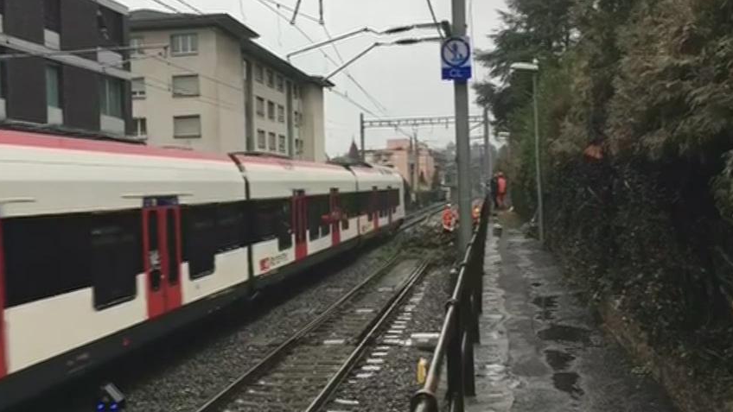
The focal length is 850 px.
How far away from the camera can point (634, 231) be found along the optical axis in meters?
7.97

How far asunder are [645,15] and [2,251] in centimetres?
573

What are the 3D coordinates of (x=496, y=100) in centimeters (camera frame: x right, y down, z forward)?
(635, -515, 4145)

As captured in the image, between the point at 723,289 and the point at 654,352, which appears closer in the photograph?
the point at 723,289

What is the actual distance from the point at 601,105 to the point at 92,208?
556cm

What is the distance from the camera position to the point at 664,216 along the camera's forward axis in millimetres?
6930

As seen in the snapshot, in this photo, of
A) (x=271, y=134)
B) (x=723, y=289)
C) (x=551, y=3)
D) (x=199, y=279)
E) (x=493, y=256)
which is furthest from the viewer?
(x=271, y=134)

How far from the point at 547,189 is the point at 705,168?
1592cm

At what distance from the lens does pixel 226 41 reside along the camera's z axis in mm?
50538

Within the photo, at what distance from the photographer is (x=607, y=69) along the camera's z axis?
9213 millimetres

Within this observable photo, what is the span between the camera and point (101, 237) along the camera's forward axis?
8231mm

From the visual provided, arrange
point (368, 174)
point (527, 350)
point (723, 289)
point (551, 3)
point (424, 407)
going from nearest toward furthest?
point (424, 407) → point (723, 289) → point (527, 350) → point (368, 174) → point (551, 3)

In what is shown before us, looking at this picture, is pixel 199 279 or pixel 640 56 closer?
pixel 640 56

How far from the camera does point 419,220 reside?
43859 mm

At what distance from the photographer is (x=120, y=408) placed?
6.88 metres

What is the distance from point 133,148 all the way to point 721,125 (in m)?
6.62

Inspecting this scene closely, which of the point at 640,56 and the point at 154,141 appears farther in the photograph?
the point at 154,141

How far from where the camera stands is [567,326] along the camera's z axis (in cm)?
1053

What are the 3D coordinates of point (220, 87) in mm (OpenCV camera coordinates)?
(-8529, -6934, 49452)

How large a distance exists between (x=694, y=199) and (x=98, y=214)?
5.38m

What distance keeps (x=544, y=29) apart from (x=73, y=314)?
29.2 m

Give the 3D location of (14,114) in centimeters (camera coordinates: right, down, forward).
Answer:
(-1235, -321, 2952)

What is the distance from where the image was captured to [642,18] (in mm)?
7557
